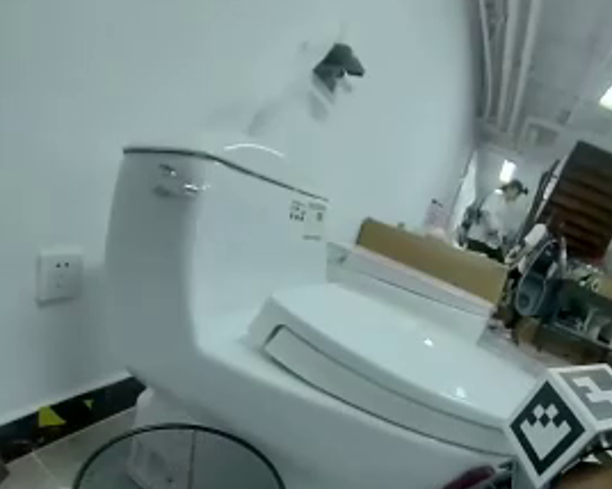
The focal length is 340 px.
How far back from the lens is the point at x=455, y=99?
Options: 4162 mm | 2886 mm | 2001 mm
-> 2886 mm
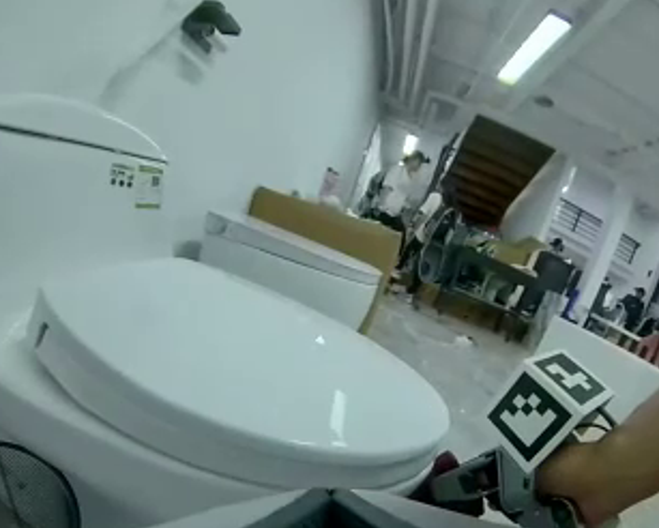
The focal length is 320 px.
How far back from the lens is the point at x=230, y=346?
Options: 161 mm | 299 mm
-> 299 mm
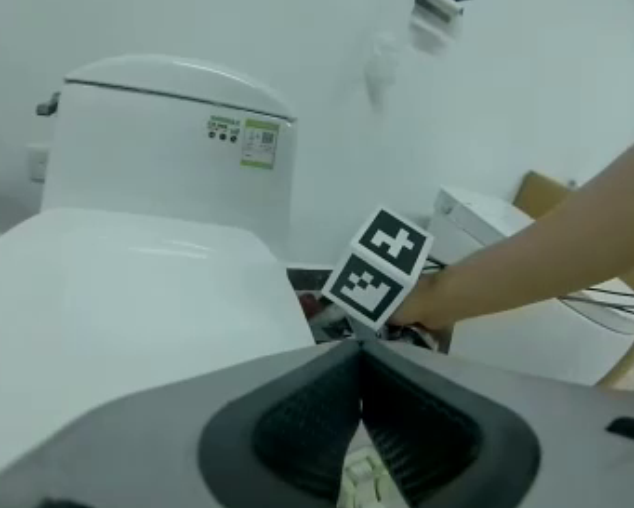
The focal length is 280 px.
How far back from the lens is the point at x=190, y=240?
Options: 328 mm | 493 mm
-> 328 mm
